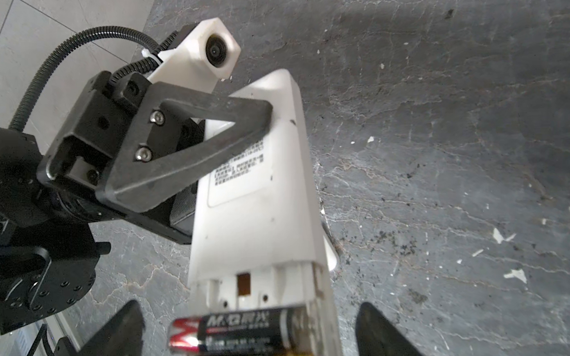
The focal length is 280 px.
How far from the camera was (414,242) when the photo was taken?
241 mm

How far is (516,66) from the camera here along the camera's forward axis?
0.23m

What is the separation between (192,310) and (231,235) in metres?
0.03

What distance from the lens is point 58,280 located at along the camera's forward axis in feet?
0.61

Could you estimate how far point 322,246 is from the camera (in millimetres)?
95

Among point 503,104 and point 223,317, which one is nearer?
point 223,317

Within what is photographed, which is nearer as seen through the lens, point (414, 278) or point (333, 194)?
point (414, 278)

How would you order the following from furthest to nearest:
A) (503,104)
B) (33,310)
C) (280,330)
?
1. (503,104)
2. (33,310)
3. (280,330)

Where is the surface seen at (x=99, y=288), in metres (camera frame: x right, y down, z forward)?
(-0.296, 0.165, 0.414)

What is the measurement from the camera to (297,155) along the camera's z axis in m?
0.11

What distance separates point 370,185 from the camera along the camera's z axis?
0.861ft

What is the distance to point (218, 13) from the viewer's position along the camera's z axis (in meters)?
0.40

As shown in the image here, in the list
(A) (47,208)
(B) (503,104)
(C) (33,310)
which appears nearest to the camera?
(A) (47,208)

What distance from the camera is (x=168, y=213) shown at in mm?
147

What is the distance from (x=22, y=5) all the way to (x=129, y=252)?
0.43 metres

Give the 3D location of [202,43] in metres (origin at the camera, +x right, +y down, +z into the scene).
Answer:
(-0.057, -0.086, 0.175)

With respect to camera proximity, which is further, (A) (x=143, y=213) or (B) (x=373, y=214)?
(B) (x=373, y=214)

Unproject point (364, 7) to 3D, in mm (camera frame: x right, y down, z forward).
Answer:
(83, -170, 292)

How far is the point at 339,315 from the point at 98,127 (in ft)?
0.77

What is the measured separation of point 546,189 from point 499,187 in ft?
0.08

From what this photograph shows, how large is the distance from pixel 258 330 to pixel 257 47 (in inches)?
13.30

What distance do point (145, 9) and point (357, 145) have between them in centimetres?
57.4

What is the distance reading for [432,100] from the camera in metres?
0.25
